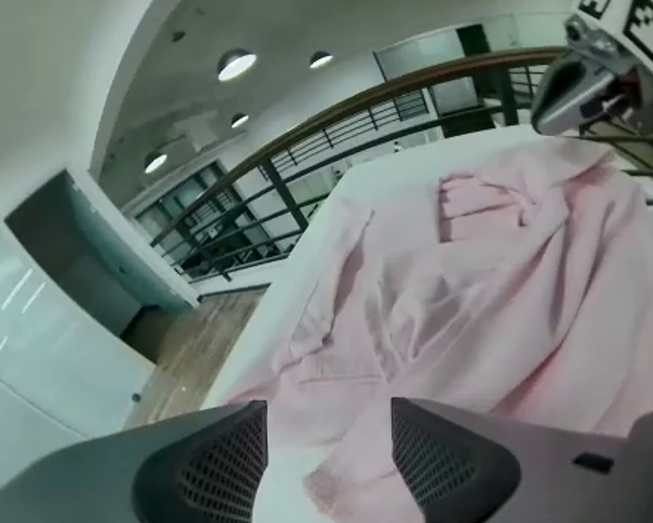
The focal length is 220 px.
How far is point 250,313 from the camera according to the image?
5.819 feet

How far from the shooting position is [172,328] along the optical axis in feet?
7.959

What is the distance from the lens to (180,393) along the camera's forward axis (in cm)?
141.2

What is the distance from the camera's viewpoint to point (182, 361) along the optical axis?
175.0 centimetres

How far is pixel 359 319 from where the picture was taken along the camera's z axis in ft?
0.858

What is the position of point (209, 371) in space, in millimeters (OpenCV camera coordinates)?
(-916, 817, 1464)

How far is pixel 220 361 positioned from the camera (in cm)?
149.3

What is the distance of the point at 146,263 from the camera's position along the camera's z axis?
227.7 centimetres

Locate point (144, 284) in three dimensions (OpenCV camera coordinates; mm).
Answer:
(-2537, 233, 2617)

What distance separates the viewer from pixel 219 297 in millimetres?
2346
